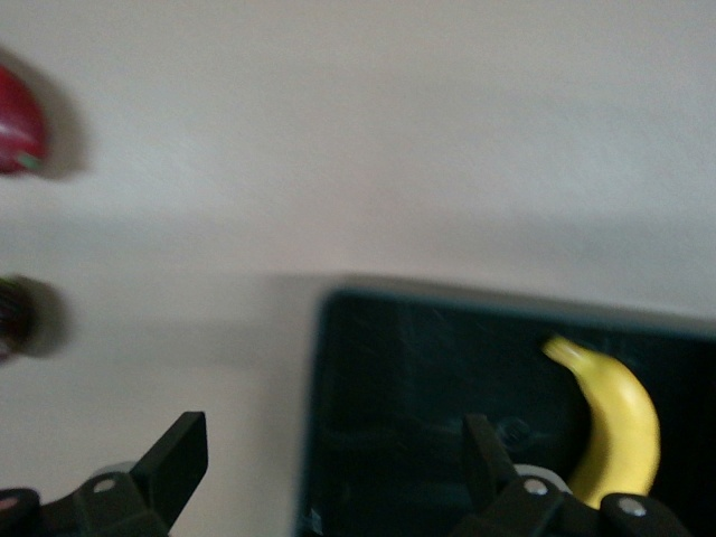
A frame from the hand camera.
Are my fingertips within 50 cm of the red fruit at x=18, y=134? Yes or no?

yes

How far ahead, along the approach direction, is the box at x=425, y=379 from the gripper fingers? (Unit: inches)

The box at x=425, y=379 is 6.7 in ahead.

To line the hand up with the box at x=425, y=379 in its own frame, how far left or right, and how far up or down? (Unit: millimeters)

The sideways and vertical offset from the gripper's axis to the box at x=425, y=379 is 60 mm to the right and 35 mm down.

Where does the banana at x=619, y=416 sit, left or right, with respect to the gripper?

Right!

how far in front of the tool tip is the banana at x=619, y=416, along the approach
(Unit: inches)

The banana at x=619, y=416 is 5.4 in ahead.

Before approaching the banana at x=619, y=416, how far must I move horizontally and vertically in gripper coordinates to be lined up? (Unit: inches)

Move 7.6 in to the right and 2.1 in down.

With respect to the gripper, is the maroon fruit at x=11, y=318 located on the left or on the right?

Left, that's it.

